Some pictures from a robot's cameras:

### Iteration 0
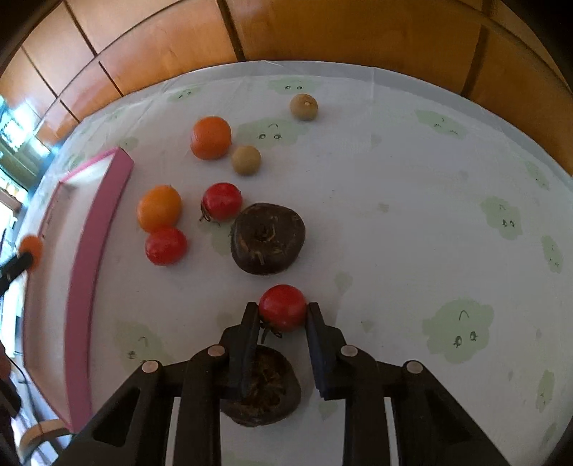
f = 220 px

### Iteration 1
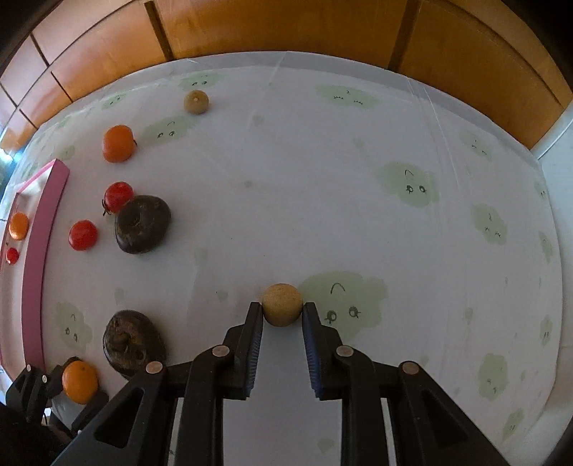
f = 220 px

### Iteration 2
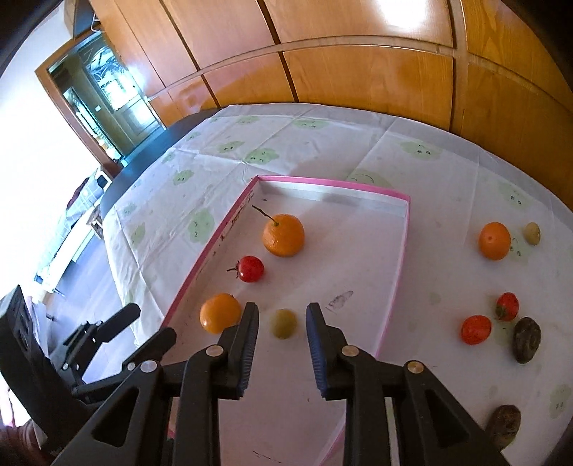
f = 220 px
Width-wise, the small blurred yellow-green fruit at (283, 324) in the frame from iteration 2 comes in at 2.2 centimeters.
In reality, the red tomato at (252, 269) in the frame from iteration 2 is 2.7 centimeters wide.
